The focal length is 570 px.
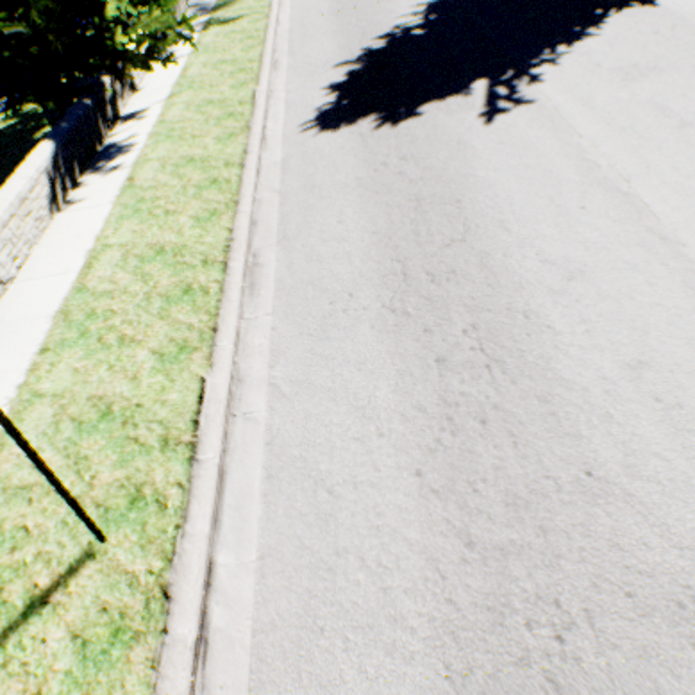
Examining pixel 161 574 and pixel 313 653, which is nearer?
pixel 313 653

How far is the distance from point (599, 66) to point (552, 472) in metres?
7.89

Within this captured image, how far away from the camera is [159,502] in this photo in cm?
413

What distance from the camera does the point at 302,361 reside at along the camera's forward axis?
206 inches

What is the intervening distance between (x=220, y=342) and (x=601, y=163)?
5010 millimetres

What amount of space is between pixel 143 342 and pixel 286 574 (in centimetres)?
295

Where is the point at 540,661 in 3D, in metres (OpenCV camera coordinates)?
(1.04, 1.71, 3.14)

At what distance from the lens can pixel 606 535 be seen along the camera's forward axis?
362cm

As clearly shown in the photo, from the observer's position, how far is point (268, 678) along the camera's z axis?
3255 mm

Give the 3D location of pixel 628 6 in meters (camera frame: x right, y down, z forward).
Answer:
(5.32, -6.51, 11.37)

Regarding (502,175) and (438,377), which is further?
(502,175)

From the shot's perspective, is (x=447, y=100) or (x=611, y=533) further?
(x=447, y=100)

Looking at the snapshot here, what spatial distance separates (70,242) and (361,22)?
9875 mm

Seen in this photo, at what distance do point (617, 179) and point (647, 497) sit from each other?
4.27 metres

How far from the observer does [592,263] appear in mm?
5643

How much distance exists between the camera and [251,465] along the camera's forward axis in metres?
4.43

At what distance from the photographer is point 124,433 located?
4.72m

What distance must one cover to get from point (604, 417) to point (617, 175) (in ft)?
12.2

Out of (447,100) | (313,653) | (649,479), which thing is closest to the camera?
(313,653)

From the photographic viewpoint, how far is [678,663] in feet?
10.0

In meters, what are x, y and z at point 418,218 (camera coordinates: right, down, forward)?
(0.81, -1.50, 6.76)

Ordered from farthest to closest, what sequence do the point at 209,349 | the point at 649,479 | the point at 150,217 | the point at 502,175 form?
the point at 150,217 → the point at 502,175 → the point at 209,349 → the point at 649,479

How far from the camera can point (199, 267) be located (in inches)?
257
